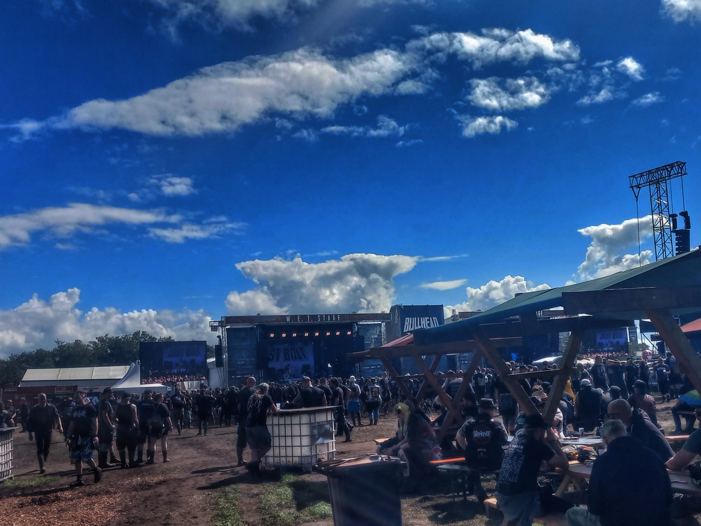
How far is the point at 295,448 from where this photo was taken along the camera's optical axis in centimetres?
1105

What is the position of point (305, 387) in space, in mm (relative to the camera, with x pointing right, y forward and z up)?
(-960, 12669, -2756)

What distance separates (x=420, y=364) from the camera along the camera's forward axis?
35.6 feet

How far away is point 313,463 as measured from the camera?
36.3 ft

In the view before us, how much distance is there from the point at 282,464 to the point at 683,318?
1117 cm

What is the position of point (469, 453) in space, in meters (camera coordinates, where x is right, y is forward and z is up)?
(1.54, 7.20, -2.46)

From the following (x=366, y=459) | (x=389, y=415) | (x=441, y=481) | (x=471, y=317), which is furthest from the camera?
(x=389, y=415)

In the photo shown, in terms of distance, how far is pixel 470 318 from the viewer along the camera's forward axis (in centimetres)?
768

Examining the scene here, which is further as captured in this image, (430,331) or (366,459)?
(430,331)

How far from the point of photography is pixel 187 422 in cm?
2545

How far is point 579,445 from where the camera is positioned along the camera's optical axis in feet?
25.6

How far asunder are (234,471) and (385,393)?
1420cm

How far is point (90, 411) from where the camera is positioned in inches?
457

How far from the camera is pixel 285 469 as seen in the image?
1113 cm

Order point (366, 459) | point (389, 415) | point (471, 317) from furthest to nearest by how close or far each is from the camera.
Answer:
point (389, 415), point (471, 317), point (366, 459)

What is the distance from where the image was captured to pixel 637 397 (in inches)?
316

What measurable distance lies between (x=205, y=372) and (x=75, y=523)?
1325 inches

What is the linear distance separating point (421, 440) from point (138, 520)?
14.0ft

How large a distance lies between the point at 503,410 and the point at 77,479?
8683 millimetres

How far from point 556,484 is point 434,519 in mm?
1661

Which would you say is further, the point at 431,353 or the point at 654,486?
the point at 431,353

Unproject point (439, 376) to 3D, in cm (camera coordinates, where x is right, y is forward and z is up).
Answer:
(196, 1245, -253)

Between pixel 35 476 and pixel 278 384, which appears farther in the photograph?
pixel 278 384
